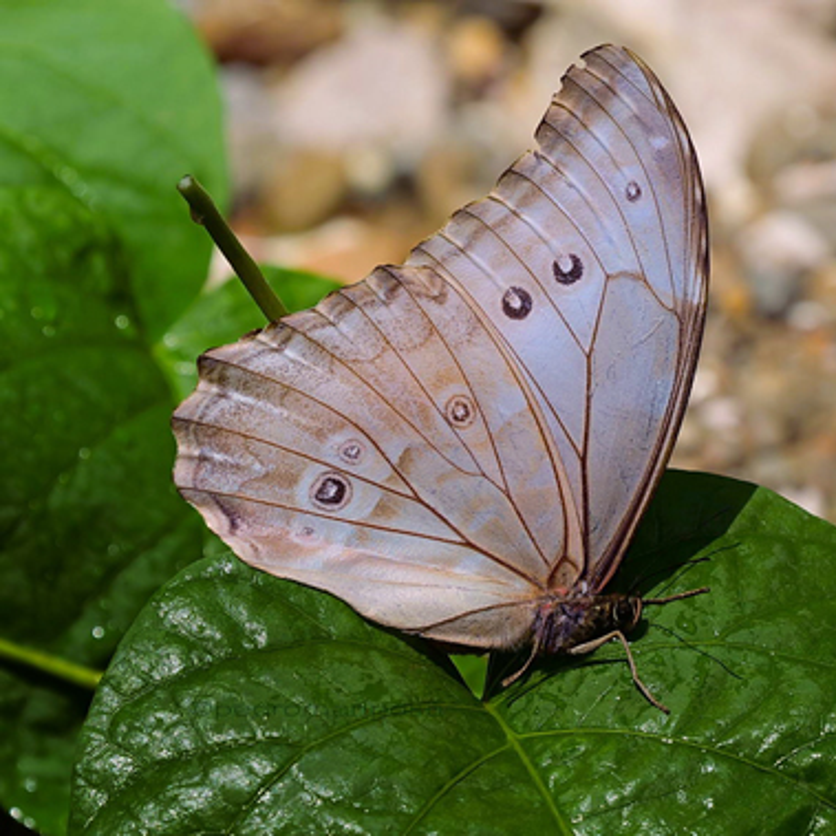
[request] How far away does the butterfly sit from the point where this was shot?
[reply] 24.3 cm, roughly.
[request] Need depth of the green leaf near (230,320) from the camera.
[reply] Around 28.8 cm.
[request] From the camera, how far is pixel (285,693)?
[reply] Depth: 21.6 cm.
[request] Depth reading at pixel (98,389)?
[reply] It's 26.9 cm away.
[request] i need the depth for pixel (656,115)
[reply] Estimated at 23.9 cm.
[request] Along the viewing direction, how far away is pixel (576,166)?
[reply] That's 24.2 cm.
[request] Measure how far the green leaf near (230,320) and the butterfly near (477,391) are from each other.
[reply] 6.1 cm or so.
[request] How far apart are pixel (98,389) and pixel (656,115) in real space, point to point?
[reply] They're about 8.8 cm apart.
